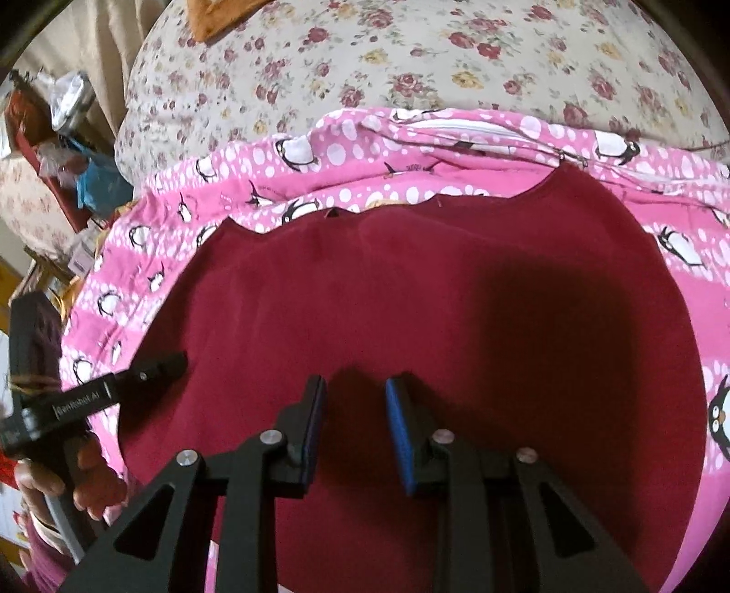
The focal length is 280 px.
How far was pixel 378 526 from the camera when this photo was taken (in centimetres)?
8.3

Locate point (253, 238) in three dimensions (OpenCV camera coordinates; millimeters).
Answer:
(-90, -66, 237)

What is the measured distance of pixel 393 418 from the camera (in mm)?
96

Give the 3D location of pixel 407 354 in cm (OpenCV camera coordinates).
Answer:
(2.4, 1.8, 11.9)

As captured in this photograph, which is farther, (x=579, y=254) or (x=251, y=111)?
(x=251, y=111)

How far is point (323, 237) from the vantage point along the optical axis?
19.3 cm

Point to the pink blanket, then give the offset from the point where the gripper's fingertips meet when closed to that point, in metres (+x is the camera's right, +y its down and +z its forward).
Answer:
(320, 183), offset (-0.036, -0.173, 0.145)

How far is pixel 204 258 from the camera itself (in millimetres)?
230

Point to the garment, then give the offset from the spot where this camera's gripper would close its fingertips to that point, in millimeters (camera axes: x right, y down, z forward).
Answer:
[411, 297], offset (27, -43, 2)

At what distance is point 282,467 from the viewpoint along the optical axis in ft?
0.227

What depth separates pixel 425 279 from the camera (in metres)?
0.131

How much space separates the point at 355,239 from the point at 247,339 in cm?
9.1

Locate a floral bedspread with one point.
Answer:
(411,55)

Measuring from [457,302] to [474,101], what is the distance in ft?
0.643

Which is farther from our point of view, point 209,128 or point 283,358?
point 209,128

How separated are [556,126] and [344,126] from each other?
0.627 feet

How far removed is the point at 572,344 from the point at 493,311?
4.0cm

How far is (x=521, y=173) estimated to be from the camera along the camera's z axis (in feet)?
0.598

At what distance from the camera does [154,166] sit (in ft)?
1.434

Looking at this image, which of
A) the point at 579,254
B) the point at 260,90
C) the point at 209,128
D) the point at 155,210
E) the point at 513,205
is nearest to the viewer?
the point at 579,254
